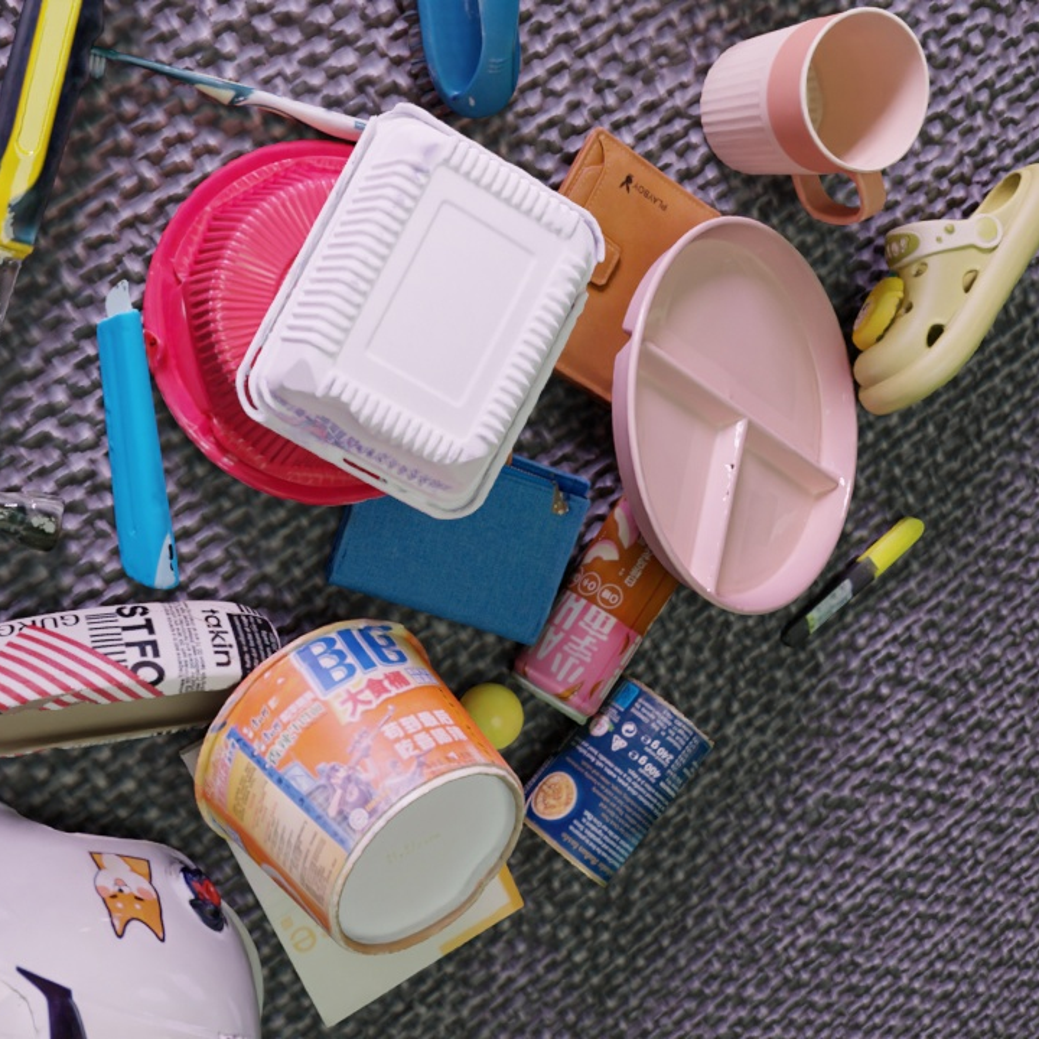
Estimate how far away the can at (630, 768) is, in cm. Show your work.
Opposite edges: (675, 707), (556, 850)
Real size across the line of sight ~ 11.4 cm
Size in the image = sqrt((675 - 556)**2 + (850 - 707)**2) = 186 px
Focal length ~ 1320 px
Distance = focal length * real size / size in the image = 1320 * 11.4 / 186 = 80.9 cm
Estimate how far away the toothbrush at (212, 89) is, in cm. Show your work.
Opposite edges: (91, 53), (362, 133)
Real size across the line of sight ~ 14.4 cm
Size in the image = sqrt((362 - 91)**2 + (133 - 53)**2) = 283 px
Distance = focal length * real size / size in the image = 1320 * 14.4 / 283 = 67.2 cm
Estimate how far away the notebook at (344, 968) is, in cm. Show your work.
Opposite edges: (257, 901), (524, 901)
Real size across the line of sight ~ 15.9 cm
Size in the image = 524 - 257 = 267 px
Distance = focal length * real size / size in the image = 1320 * 15.9 / 267 = 78.6 cm
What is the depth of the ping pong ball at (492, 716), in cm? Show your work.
Opposite edges: (474, 686), (515, 741)
Real size across the line of sight ~ 4.1 cm
Size in the image = sqrt((515 - 474)**2 + (741 - 686)**2) = 69 px
Distance = focal length * real size / size in the image = 1320 * 4.1 / 69 = 78.4 cm
